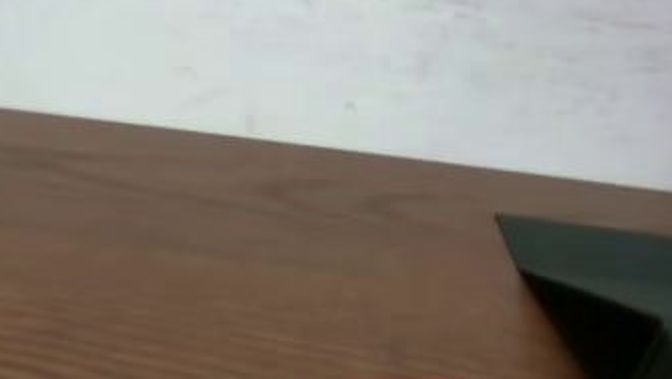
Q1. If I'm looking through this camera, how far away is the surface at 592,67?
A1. It's about 59.0 centimetres away.

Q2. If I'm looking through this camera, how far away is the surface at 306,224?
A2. It's about 49.7 centimetres away.

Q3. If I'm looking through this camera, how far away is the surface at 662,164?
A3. It's about 62.8 centimetres away.

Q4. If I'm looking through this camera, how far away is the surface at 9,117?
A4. It's about 60.2 centimetres away.

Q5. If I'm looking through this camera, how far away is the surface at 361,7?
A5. It's about 57.2 centimetres away.

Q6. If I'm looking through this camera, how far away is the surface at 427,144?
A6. It's about 62.2 centimetres away.

